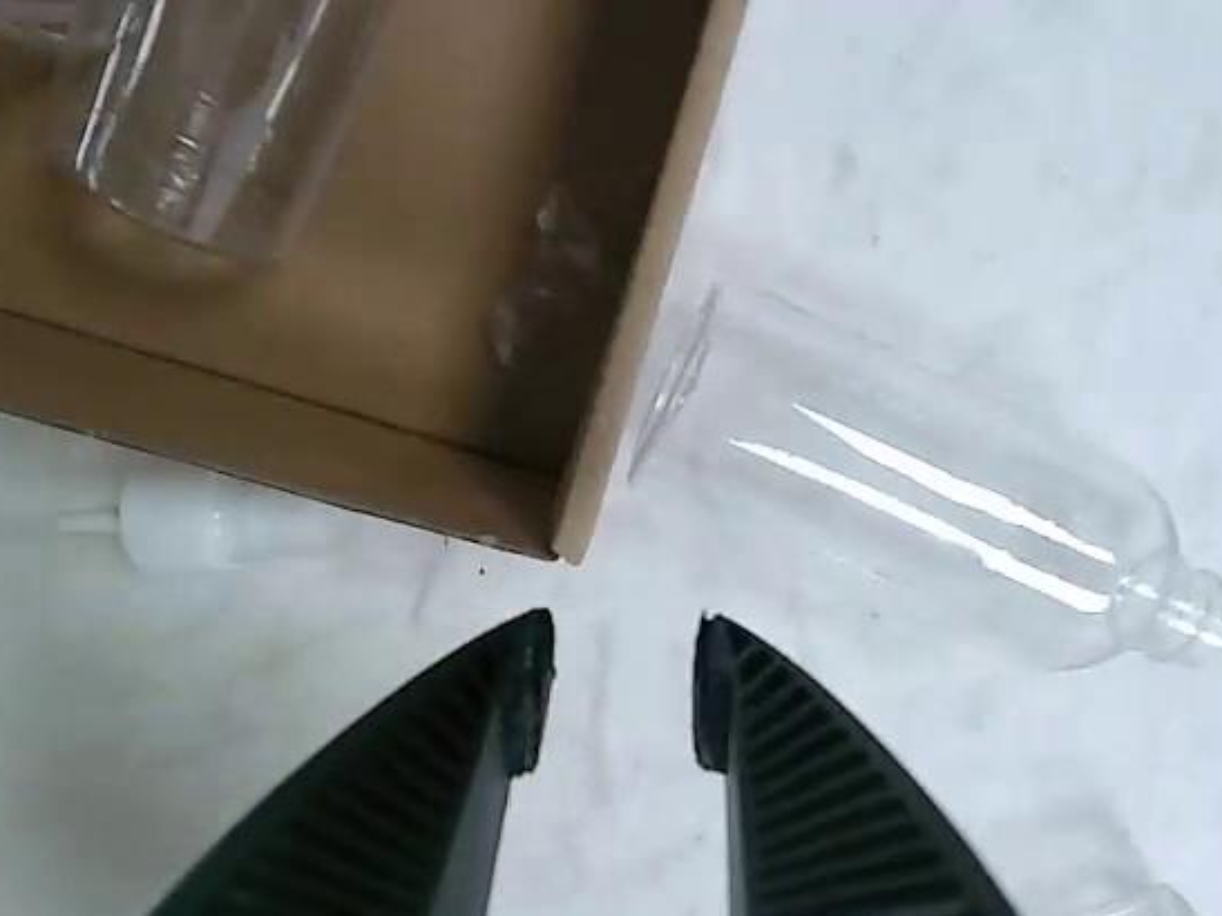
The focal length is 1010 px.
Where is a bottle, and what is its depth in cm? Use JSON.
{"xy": [847, 468], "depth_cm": 20.4}
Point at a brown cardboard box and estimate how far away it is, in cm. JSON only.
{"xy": [336, 378], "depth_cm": 20.4}
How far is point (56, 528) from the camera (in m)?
0.223
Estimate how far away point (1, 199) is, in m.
0.197
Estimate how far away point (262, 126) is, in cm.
18.8
